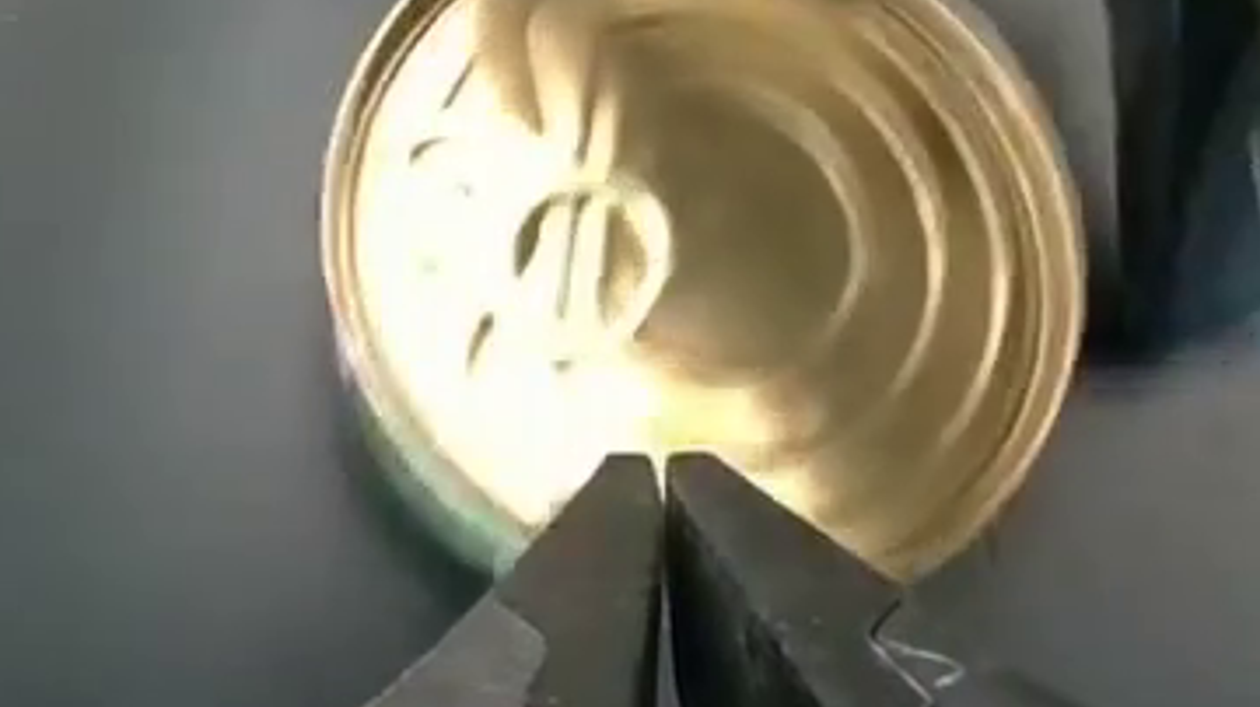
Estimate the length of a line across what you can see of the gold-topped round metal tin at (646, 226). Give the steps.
Real span ≈ 8.6 cm
Endpoints: (323, 218), (1078, 237)
Span in pixels = √((1078 - 323)² + (237 - 218)²) = 755 px
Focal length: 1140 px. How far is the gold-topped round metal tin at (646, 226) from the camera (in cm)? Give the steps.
Depth = focal length · real span / span in pixels = 1140 · 8.6 / 755 = 13.0 cm
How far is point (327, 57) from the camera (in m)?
0.160
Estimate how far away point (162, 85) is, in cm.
15.4
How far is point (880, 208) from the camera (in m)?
0.132
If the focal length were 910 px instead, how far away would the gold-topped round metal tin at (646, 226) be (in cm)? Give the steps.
Depth = focal length · real span / span in pixels = 910 · 8.6 / 755 = 10.4 cm
